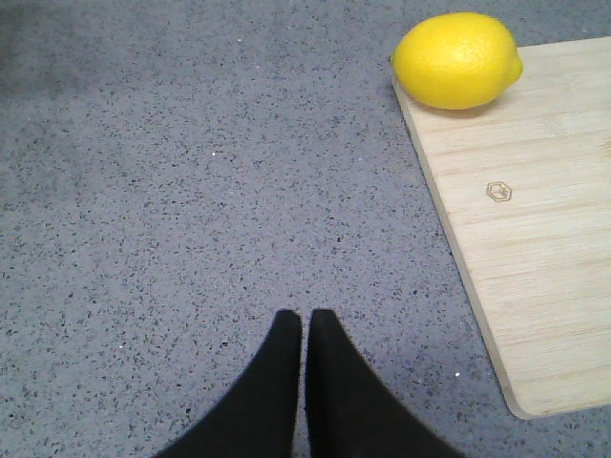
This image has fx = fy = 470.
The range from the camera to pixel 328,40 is 0.438 metres.
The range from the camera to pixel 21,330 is 0.300 metres.
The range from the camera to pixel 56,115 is 0.395 metres.
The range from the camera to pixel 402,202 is 0.345 metres.
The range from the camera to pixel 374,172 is 0.359 metres.
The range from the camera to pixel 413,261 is 0.320 metres.
